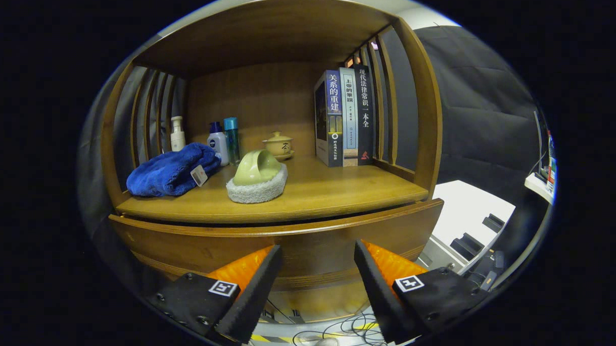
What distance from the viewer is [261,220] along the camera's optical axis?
0.17 metres

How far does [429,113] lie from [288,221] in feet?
0.80

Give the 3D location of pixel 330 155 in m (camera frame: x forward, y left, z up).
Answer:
(0.348, -0.047, 0.044)

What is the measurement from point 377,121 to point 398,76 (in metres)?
0.92

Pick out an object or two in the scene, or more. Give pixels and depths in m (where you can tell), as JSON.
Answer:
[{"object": "blue towel", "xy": [169, 171]}, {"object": "drawer", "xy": [290, 240], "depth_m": 0.129}, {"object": "countertop", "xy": [341, 194], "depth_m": 0.210}, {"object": "lidded cup", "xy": [279, 143], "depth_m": 0.419}]

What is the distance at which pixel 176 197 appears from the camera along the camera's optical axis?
0.687 ft

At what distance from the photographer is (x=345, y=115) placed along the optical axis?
0.32 m

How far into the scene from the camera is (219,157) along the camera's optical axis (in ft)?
1.37

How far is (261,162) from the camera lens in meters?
0.23

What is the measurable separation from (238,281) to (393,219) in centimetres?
14.4

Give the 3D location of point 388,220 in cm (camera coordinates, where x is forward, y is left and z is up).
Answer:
(13.7, -7.6, -5.1)

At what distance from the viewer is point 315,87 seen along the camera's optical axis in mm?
424

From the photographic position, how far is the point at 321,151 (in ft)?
1.39

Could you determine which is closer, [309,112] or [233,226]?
[233,226]

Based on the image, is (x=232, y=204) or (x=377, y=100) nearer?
(x=232, y=204)

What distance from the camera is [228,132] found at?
400 millimetres

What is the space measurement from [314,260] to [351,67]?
1.391 feet

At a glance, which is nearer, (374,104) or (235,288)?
(235,288)
